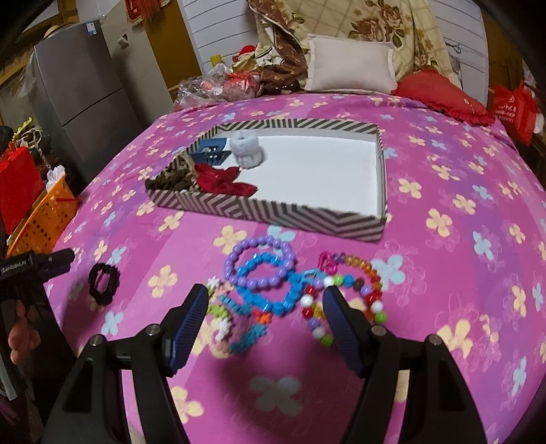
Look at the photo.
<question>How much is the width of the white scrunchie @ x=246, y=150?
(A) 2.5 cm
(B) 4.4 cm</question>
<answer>B</answer>
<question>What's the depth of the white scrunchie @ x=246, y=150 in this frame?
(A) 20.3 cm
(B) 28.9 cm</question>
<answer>B</answer>
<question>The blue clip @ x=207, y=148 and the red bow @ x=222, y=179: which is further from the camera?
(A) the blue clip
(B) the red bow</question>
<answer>A</answer>
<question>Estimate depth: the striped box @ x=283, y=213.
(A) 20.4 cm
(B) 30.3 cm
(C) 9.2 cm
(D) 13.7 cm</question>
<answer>A</answer>
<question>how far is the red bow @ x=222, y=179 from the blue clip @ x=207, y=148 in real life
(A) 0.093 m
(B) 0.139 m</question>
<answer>B</answer>
